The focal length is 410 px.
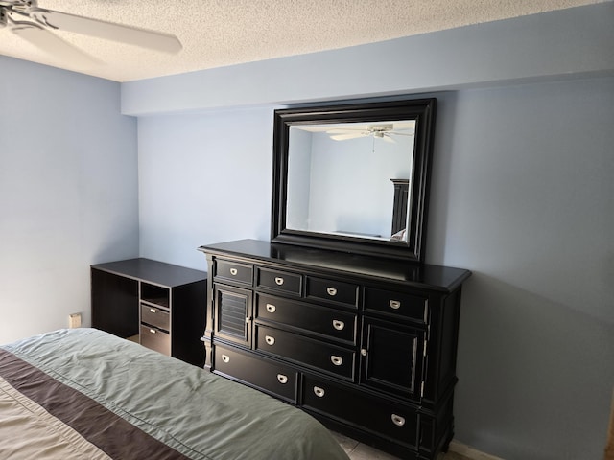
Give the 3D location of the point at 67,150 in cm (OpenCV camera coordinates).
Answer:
(-198, -65, 337)

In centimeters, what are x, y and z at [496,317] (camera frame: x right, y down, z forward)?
(104, 48, 223)

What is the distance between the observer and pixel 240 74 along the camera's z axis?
2908mm

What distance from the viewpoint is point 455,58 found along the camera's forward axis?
6.96 ft

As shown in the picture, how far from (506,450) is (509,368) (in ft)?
1.55

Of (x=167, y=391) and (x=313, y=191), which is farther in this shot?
(x=313, y=191)

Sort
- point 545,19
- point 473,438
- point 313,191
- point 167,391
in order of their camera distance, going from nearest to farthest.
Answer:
1. point 167,391
2. point 545,19
3. point 473,438
4. point 313,191

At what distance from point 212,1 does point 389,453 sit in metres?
2.45

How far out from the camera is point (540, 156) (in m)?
2.07

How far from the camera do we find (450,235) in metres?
2.36

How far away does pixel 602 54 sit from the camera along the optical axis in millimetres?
1785

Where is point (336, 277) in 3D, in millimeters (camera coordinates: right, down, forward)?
(160, 260, 2234)

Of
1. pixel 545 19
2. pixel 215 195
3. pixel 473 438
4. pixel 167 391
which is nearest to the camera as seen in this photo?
pixel 167 391

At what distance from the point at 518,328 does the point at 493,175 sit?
0.83m

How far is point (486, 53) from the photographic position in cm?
204

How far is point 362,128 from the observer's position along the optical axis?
2.59 meters

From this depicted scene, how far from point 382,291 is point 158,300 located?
1.99 meters

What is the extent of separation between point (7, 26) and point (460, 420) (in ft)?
9.41

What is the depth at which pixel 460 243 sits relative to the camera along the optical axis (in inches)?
91.6

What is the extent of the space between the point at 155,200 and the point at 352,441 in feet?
8.77

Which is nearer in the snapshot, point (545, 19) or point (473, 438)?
point (545, 19)

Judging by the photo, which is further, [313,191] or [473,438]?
[313,191]

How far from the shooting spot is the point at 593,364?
201 centimetres
